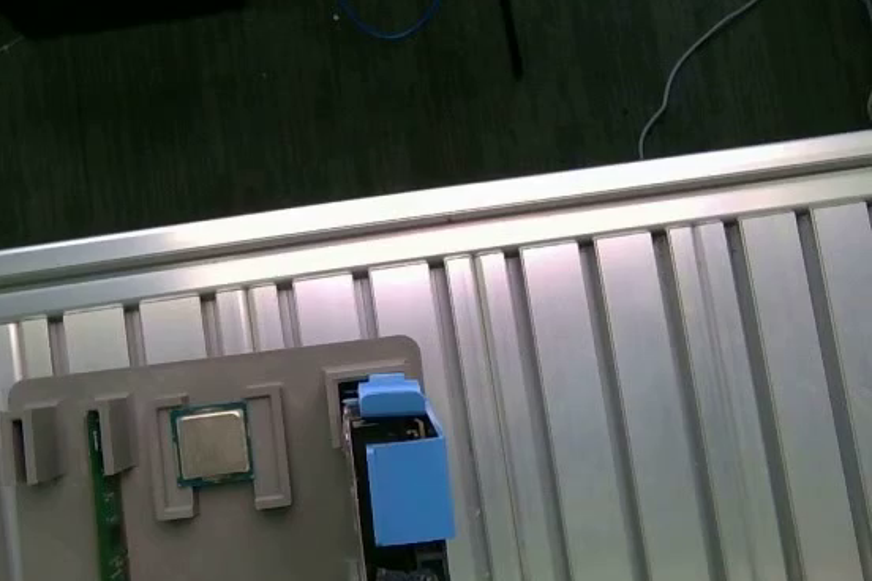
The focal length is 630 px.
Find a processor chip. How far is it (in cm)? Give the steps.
Position in the image: (210, 433)
Endpoints: (207, 408), (215, 482)
Apparent span = √((215 - 207)² + (482 - 408)²) = 74 px
True span ≈ 3.5 cm
Depth = focal length · true span / apparent span = 630 · 3.5 / 74 = 29.8 cm
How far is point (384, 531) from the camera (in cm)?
15.8
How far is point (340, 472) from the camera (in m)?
0.308
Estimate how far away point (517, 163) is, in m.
1.152
